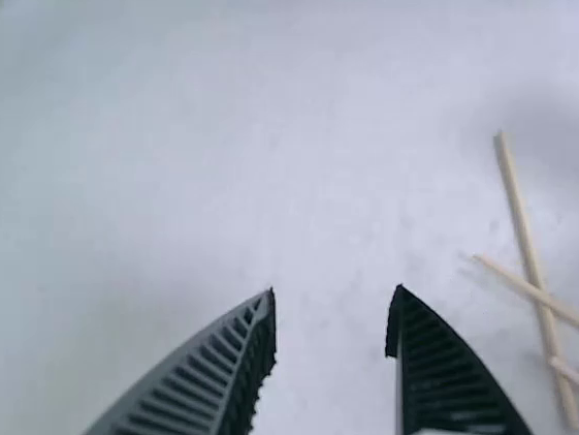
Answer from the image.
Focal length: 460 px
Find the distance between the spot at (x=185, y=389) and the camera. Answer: 9.2 centimetres
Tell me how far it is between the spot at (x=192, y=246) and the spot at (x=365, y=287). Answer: 12.0 centimetres
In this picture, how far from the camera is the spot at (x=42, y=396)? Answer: 28.7 centimetres
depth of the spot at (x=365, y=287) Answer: 28.2 centimetres
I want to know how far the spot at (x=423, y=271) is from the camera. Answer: 28.1 centimetres
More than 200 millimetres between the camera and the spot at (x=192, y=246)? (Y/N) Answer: Y
